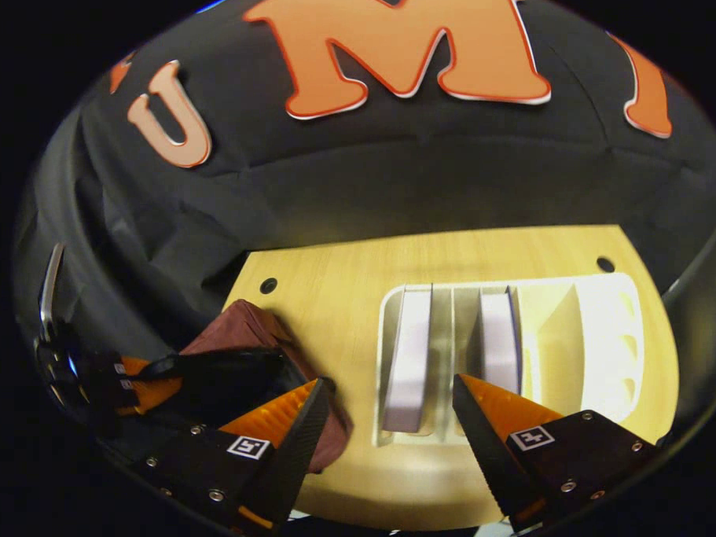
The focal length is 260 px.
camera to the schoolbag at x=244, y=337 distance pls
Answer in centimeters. 43 centimeters
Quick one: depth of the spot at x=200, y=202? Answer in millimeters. 571 millimeters
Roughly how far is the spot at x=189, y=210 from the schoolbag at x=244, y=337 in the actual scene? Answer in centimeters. 48 centimeters
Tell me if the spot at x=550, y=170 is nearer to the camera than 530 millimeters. yes
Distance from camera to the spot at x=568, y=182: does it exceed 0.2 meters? yes
